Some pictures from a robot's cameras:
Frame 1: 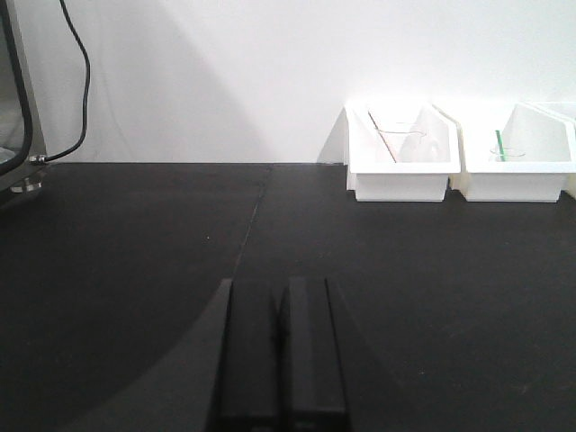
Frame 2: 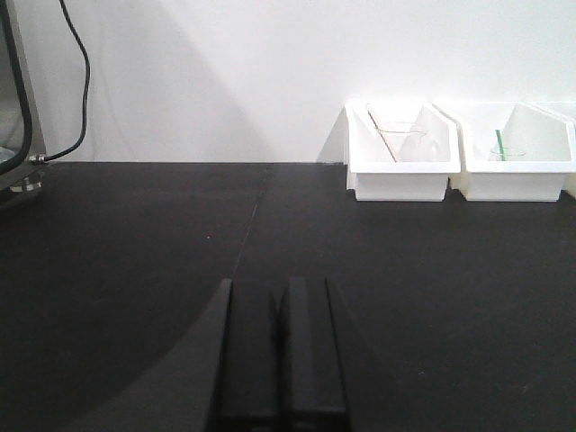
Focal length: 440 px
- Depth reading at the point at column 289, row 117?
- Approx. 85.7 cm.
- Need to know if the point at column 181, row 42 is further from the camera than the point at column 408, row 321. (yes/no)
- Yes.
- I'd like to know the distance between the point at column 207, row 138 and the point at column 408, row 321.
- Approx. 59.0 cm.
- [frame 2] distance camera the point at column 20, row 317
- Approx. 43.2 cm.
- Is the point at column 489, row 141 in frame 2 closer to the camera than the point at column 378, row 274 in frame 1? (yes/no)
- No.
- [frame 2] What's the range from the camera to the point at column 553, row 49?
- Approx. 78.1 cm.
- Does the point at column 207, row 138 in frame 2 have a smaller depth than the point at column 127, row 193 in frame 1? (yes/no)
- No.
